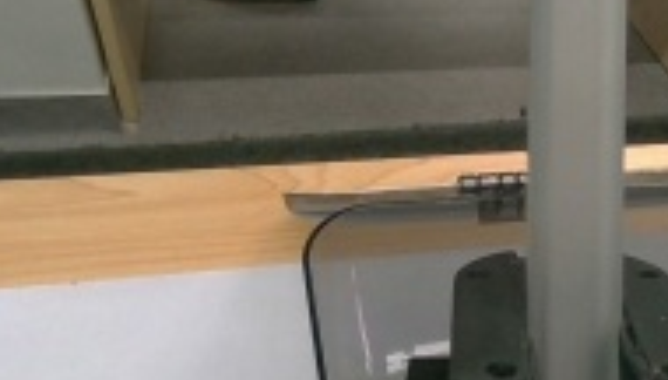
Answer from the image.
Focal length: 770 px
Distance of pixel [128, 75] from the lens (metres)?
1.461 m
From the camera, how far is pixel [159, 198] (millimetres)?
410 mm
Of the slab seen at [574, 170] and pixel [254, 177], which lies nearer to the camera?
the slab seen at [574, 170]
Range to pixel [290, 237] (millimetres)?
381 mm
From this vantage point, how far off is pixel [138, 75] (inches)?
62.4 in
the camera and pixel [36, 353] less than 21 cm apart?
no
